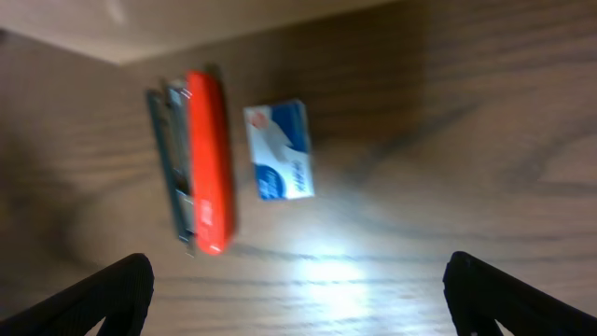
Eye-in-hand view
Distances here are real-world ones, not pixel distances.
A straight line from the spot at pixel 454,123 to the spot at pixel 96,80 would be 225 millimeters long.
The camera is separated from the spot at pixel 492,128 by 160 millimeters.
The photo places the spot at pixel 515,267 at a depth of 163 millimeters.
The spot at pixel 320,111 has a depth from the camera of 176 millimeters.
